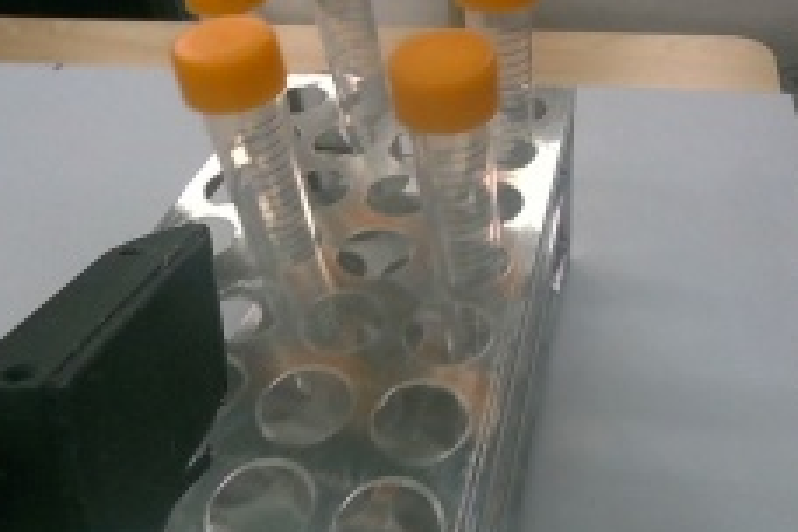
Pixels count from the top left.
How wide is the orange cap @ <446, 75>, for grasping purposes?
about 1.9cm
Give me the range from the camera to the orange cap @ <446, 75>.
about 13.7cm
